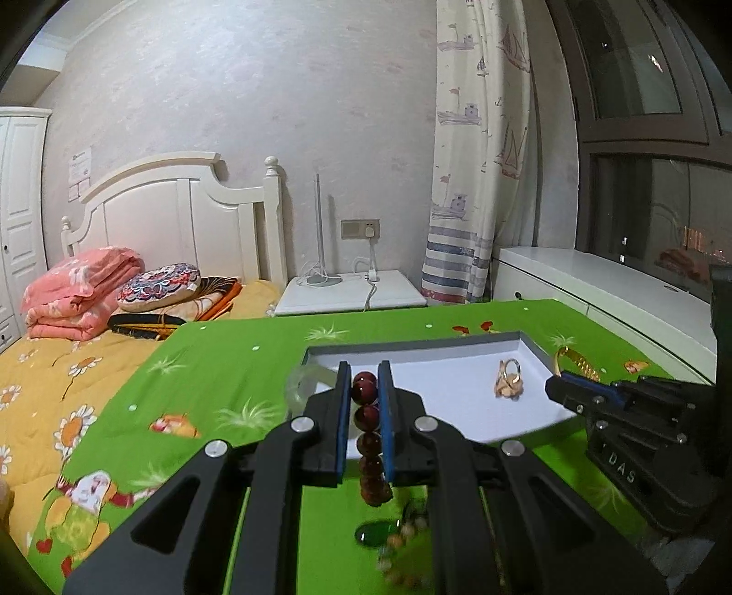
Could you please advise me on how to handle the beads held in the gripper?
Keep a gentle but steady grip on the beads and move them slowly so they don't slip or the string doesn't snap.

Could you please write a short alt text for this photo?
A robot gripper holds a string of dark red beads above a green patterned cloth in a bedroom.

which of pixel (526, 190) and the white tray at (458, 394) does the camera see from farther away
pixel (526, 190)

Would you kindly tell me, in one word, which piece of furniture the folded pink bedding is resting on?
Bed

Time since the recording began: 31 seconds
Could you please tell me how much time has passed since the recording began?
31 seconds

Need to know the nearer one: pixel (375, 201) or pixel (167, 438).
pixel (167, 438)

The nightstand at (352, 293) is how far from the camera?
1.046m

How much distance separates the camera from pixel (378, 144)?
1.135m

